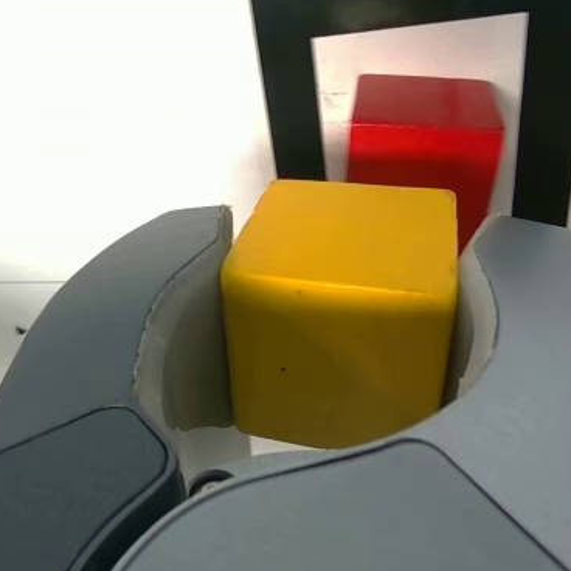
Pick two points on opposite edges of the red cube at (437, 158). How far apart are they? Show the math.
True size ≈ 3.9 cm
Opposite edges: (347, 143), (499, 169)
Size in pixels = √((499 − 347)² + (169 − 143)²) = 154 px
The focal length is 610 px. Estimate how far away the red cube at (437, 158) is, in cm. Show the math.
Depth = focal length × true size ÷ size in pixels = 610 × 3.9 ÷ 154 = 15.4 cm
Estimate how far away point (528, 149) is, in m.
0.193
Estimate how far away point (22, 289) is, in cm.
28.0
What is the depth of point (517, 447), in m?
0.061
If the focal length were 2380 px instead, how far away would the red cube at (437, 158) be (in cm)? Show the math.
Depth = focal length × true size ÷ size in pixels = 2380 × 3.9 ÷ 154 = 60.3 cm
